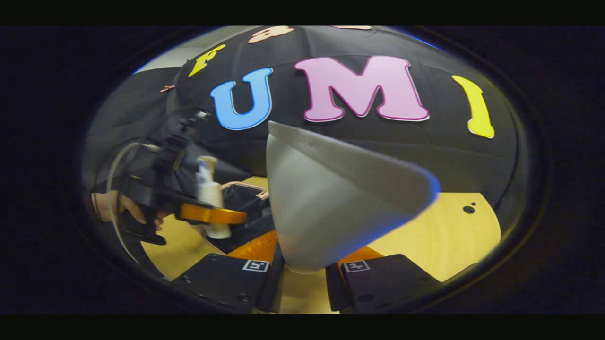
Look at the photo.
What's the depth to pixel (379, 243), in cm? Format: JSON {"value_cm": 25.6}
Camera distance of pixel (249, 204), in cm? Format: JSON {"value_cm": 42.7}
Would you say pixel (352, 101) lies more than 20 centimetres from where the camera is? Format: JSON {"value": true}
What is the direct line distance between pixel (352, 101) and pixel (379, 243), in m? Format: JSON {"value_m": 0.422}
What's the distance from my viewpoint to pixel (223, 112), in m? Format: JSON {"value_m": 0.443}
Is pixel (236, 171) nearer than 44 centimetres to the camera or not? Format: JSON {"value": false}
